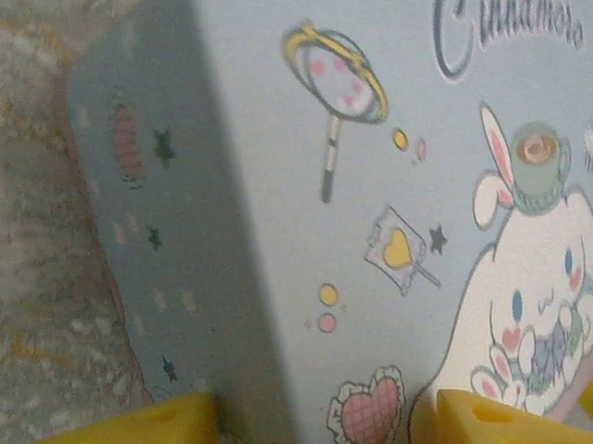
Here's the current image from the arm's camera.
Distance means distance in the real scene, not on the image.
Tell me how far it is between the point at (71, 22) and the point at (421, 258). A rough figure will do.
0.10 metres
Compare the depth of the point at (454, 258) and the point at (286, 319). Which is farther?
The point at (454, 258) is farther.
how far away is the point at (488, 327) from the camera in this shot
A rough figure will do.
It's roughly 0.10 metres from the lens.
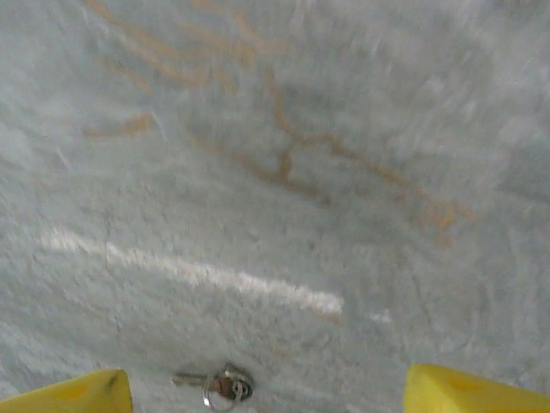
Tell me how far it is between the point at (426, 22) and the point at (222, 232). A rough figure will do.
0.09 metres
Compare the depth of the point at (27, 348) and the point at (76, 106). Which is farther?
The point at (27, 348) is farther.
how far away is the point at (308, 188) from the camera in this shot
A rough figure will do.
It's roughly 0.13 metres from the lens.
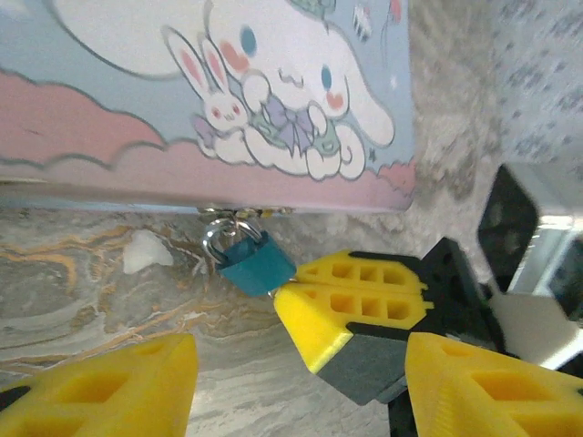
Tell me how far it is between the point at (98, 306) and the point at (457, 154). A rough figure will do.
0.41 metres
Compare the depth of the point at (237, 182) and the point at (47, 326). Which is farther?
The point at (47, 326) is farther.
how far away is the point at (201, 186) from the camera in this shot
A rough figure will do.
It's roughly 0.09 metres from the lens.
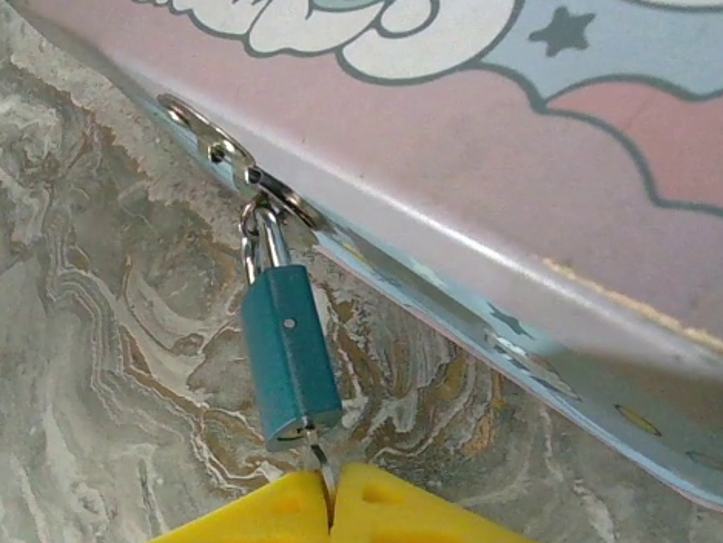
Tell me how far it is between the point at (225, 315) and the point at (372, 313). A rough figure will do.
0.04 metres
Compare the depth of the point at (102, 505) and the point at (403, 494). Which is farther?
The point at (102, 505) is farther.
how far away is the point at (555, 445) from the camera in this shot
A rough figure will do.
It's roughly 0.11 metres from the lens.
